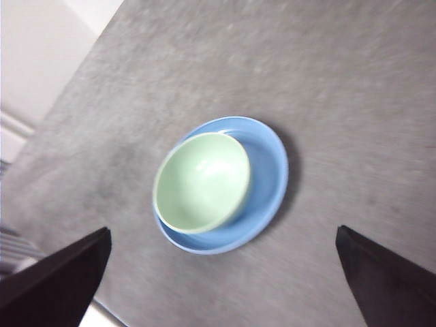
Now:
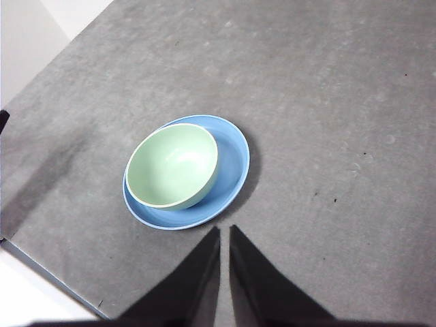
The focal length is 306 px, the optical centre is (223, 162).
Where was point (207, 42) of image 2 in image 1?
[230, 25]
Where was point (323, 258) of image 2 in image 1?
hidden
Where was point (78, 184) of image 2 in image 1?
[113, 202]
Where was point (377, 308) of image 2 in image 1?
out of view
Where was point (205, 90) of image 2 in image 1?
[232, 84]
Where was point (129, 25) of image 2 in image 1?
[148, 18]
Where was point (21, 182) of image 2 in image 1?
[61, 202]
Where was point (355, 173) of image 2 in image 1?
[420, 174]
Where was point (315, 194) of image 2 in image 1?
[371, 203]
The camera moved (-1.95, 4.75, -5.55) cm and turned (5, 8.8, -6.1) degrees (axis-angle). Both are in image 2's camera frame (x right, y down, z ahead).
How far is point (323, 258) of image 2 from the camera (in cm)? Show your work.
Same point in image 1: hidden, so can't triangulate
Estimated depth ≈ 35.8 cm
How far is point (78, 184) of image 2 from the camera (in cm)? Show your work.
Same point in image 1: (113, 202)
Lens distortion: small
With the camera's turn undone = (113, 202) rotated by (-5, -8.8, 6.1) degrees = (49, 218)
Shift in y = 218 − 184 = 34 px
Pixels from centre = 218 − 162 = 56 px
Depth = (focal length × move down − pixels from centre × move ahead) ÷ shift = (306 × 4.75 − 56 × (-5.55)) ÷ 34 = (1453.5 − (-310.8)) ÷ 34 = 1764.3 ÷ 34 = 51.9 cm
